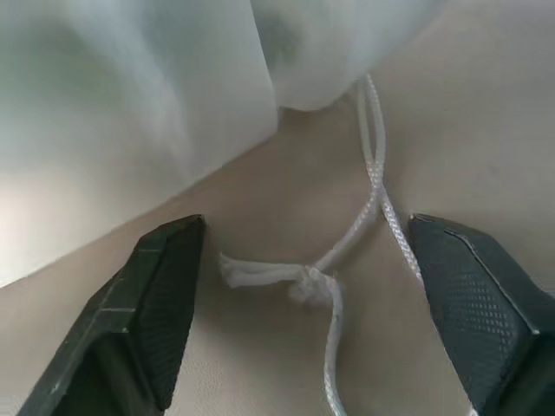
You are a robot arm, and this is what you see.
Q: how about the spot at pixel column 310, row 392, is it farther than 0.033 m from the camera
Write 1 for yes and 0 for no.
A: 1
Q: Is it the spot at pixel column 337, row 167 or the spot at pixel column 461, row 319 that's closer to the camera? Tell me briefly.
A: That's the spot at pixel column 461, row 319.
Q: quick q: the spot at pixel column 159, row 129 under 0.04 m from the cam? Write 1 for yes and 0 for no.
A: 0
Q: For this image, is the camera closer to the spot at pixel column 312, row 133 or not, when compared with the spot at pixel column 472, row 342? Write 1 for yes and 0 for no.
A: 0
Q: What is the Euclidean distance between the spot at pixel column 310, row 392 and the spot at pixel column 472, row 342? No need to be exact. Tell me briefly.
A: ~0.04 m
